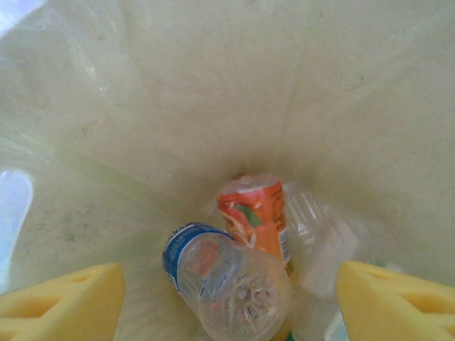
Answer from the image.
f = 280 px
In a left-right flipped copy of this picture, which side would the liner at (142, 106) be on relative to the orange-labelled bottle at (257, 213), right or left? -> right
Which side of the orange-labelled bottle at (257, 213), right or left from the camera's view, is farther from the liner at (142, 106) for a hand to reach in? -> right
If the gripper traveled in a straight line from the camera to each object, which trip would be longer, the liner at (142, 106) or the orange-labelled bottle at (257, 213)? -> the orange-labelled bottle
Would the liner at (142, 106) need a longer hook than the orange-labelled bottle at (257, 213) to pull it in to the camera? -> no
